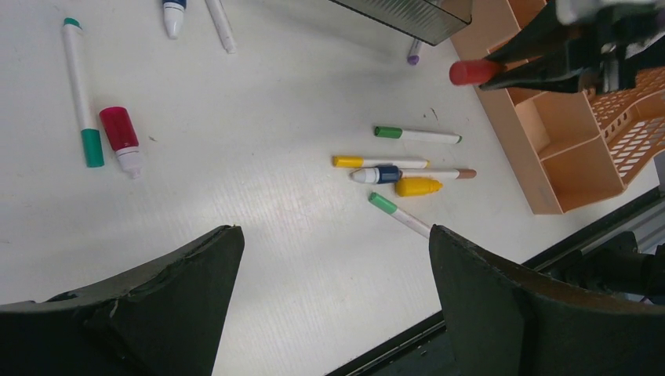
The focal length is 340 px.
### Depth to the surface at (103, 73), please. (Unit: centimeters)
28.7 cm

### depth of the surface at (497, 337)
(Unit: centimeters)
8.6 cm

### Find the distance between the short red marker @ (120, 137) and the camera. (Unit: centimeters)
27.5 cm

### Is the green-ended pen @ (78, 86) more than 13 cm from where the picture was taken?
Yes

